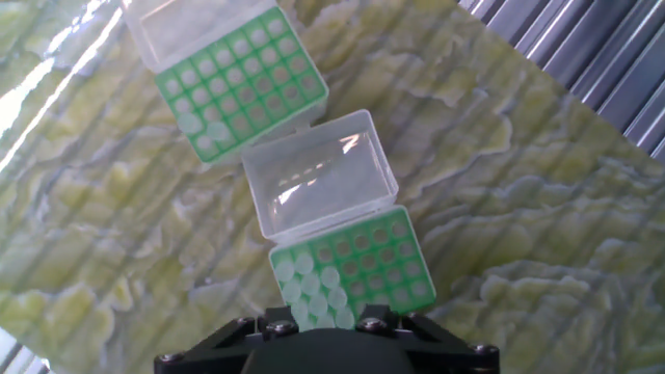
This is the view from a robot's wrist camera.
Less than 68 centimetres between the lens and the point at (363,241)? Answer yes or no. yes
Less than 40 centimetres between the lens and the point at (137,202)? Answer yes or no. no
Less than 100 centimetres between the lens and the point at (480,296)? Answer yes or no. yes
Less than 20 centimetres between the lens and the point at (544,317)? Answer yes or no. no
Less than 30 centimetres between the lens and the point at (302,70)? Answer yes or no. no
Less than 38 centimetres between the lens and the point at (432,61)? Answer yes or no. no
